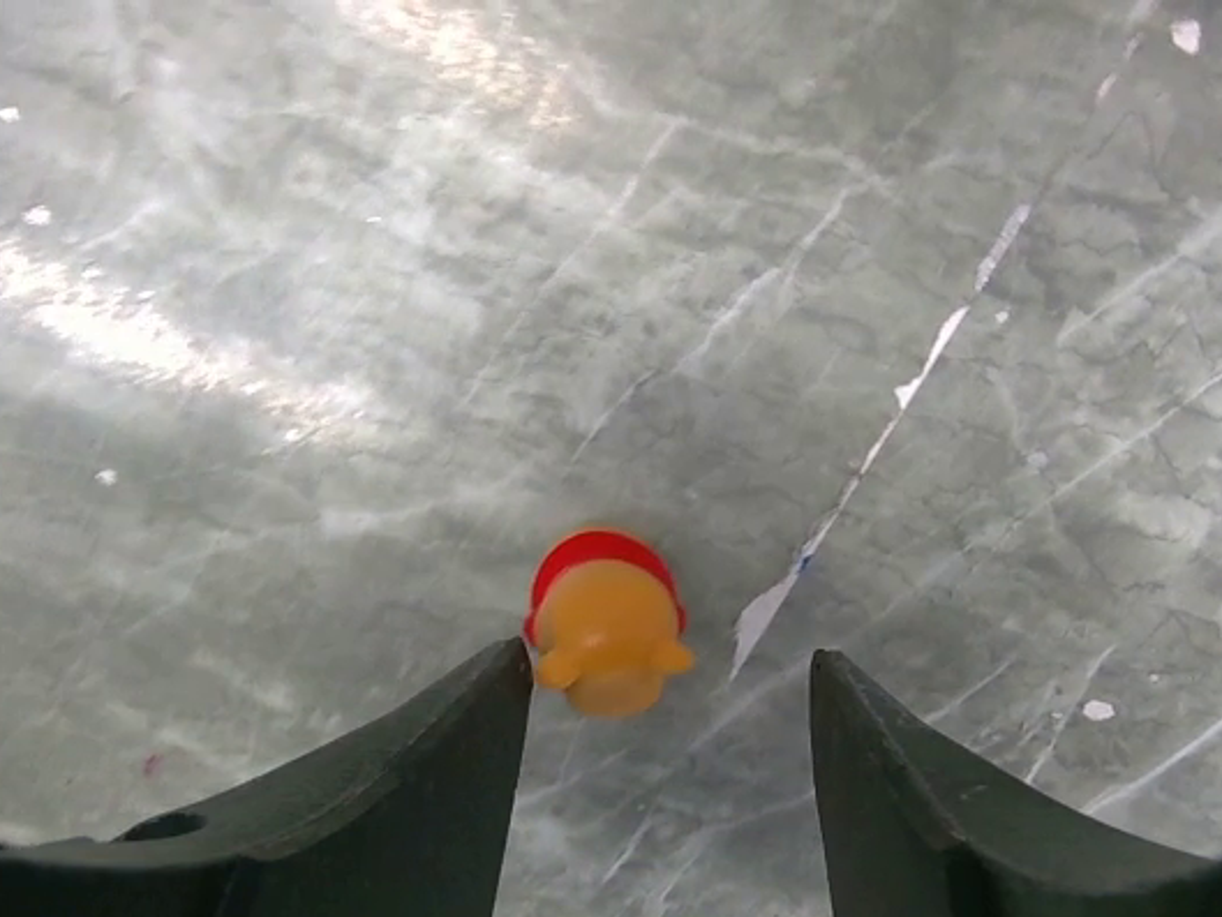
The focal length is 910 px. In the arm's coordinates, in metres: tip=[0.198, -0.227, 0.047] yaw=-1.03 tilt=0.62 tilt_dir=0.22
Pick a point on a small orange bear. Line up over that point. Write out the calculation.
Small orange bear: at (604, 624)
Spot straight below the gripper: (665, 667)
Offset right in the image ≈ -0.010 m
Offset up in the image ≈ 0.010 m
Image right, in the arm's axes = (cos(yaw), sin(yaw)) = (cos(-1.03), sin(-1.03)) = (0.515, -0.857)
Image up, in the arm's axes = (-sin(yaw), cos(yaw)) = (0.857, 0.515)
Move = offset right × image right + offset up × image up = -0.010 × (0.515, -0.857) + 0.010 × (0.857, 0.515) = (0.003, 0.014) m
New position = tip + move = (0.198, -0.227) + (0.003, 0.014) = (0.201, -0.213) m
Length of the move = √(0.003² + 0.014²) = 0.014 m
Lined up to begin with (within 0.02 m)? 0.014 < 0.02, so yes
